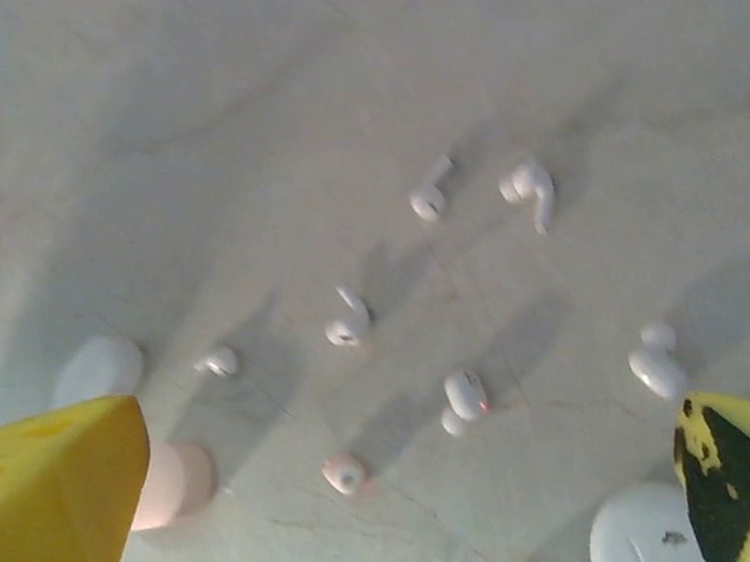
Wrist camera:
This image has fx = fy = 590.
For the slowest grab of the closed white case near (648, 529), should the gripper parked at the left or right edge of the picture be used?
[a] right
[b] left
[b]
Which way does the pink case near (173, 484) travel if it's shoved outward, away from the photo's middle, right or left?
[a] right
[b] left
[b]
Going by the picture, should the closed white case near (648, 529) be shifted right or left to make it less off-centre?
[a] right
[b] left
[b]
